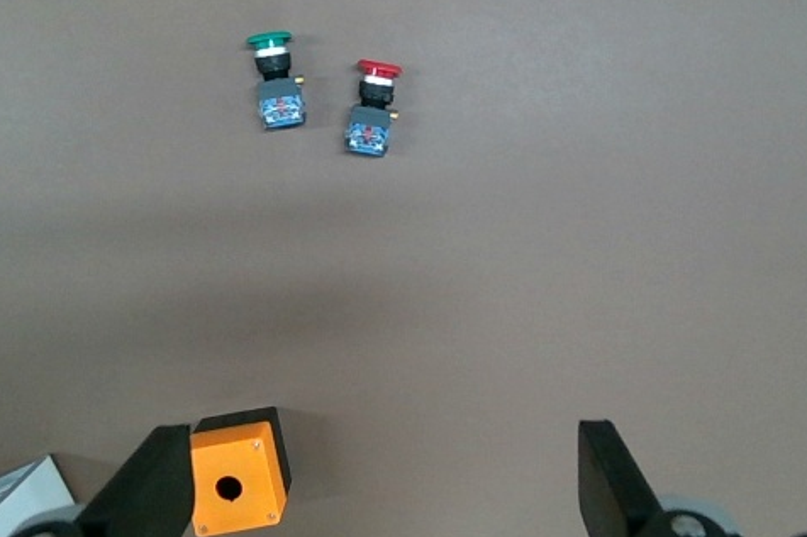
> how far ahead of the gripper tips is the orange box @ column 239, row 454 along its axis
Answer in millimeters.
roughly 358 mm
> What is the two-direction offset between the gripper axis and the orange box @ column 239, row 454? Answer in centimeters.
left: 14.3 cm, then down: 19.8 cm
